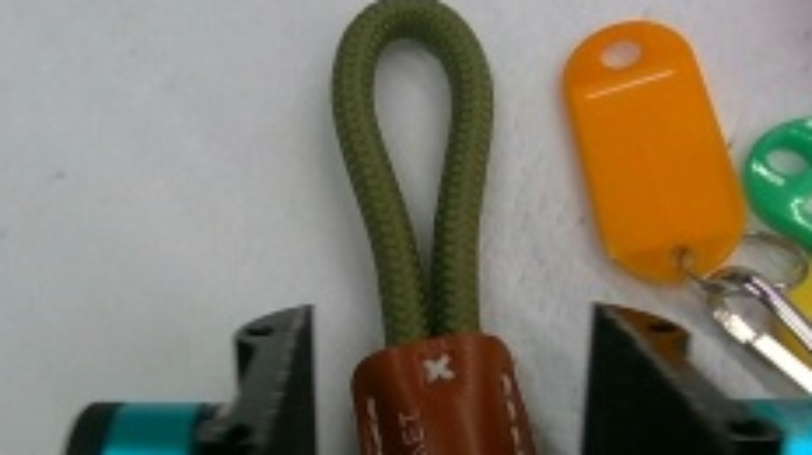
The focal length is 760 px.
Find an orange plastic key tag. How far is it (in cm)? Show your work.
Position in the image: (652, 148)
Edge pixels: (581, 176), (721, 130)
Apparent span = sqrt((721 - 581)^2 + (176 - 130)^2) = 147 px
Actual span: about 2.2 cm
Distance from the camera = focal length * actual span / apparent span = 760 * 2.2 / 147 = 11.4 cm
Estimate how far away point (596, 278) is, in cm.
12.0
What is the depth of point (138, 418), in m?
0.07
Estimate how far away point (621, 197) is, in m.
0.12
